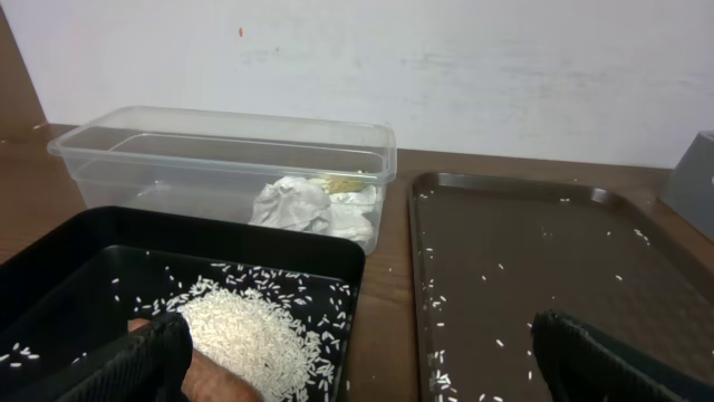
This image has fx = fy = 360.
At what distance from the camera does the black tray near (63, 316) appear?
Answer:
28.2 cm.
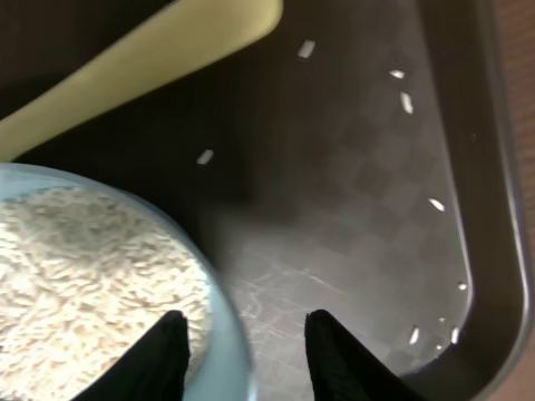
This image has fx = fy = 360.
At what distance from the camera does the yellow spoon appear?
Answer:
11.9 cm.
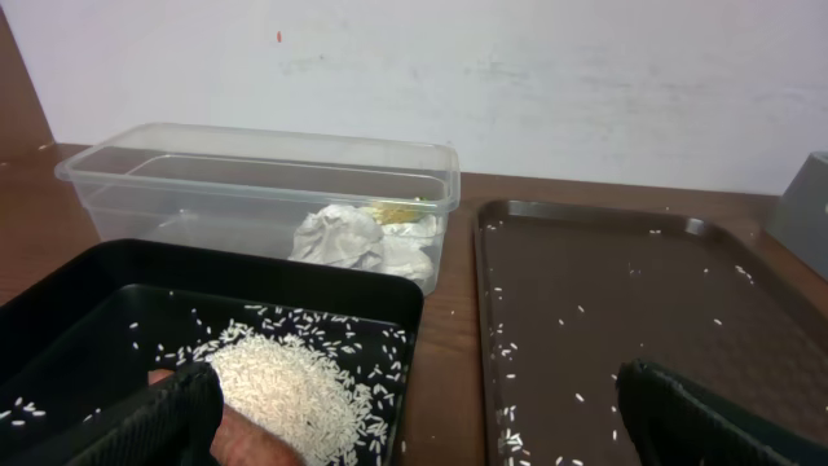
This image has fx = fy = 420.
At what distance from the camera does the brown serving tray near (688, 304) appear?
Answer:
38.2 cm.
